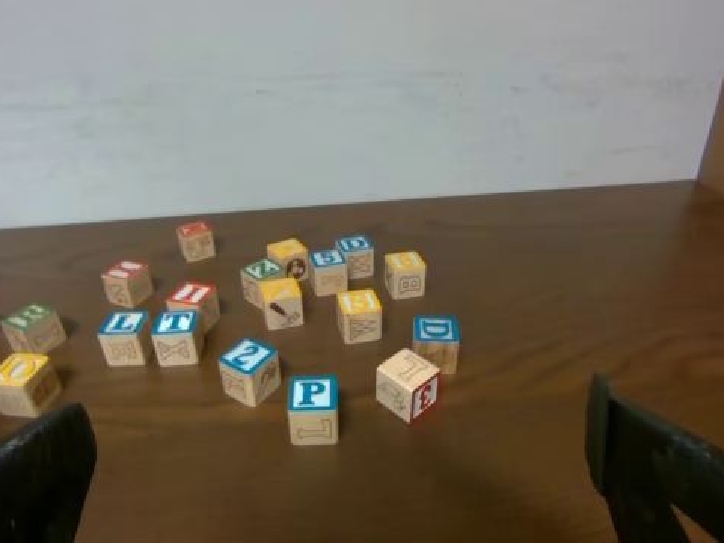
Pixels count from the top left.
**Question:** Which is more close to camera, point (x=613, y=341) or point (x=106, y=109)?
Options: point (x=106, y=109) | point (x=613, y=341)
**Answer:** point (x=613, y=341)

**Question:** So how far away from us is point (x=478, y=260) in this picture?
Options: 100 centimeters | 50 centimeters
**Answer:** 50 centimeters

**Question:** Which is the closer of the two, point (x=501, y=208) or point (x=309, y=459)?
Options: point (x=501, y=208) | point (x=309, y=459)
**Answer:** point (x=309, y=459)

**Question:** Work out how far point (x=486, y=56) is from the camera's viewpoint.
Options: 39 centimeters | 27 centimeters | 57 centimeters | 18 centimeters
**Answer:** 57 centimeters

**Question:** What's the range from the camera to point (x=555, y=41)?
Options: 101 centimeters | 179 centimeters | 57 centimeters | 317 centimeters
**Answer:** 57 centimeters

